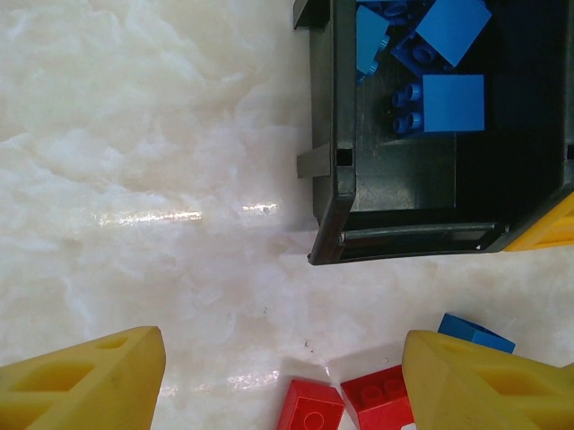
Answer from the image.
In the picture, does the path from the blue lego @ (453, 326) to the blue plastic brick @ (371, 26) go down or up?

up

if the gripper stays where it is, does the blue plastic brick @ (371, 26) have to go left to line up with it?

yes

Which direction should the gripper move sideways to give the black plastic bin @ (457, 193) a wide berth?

left

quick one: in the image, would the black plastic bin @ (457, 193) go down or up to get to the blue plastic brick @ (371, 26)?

up

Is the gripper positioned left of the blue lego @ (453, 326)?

yes

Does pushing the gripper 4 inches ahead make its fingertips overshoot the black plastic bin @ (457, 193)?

no

